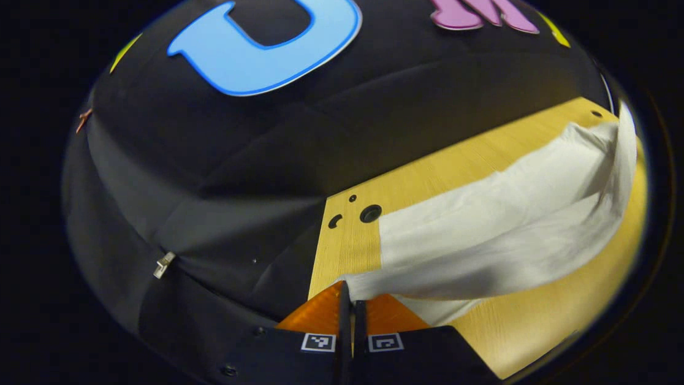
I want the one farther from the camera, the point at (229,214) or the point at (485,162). the point at (229,214)
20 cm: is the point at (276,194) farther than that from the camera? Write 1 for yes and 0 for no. 1
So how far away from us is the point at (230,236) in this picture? 48.5 cm
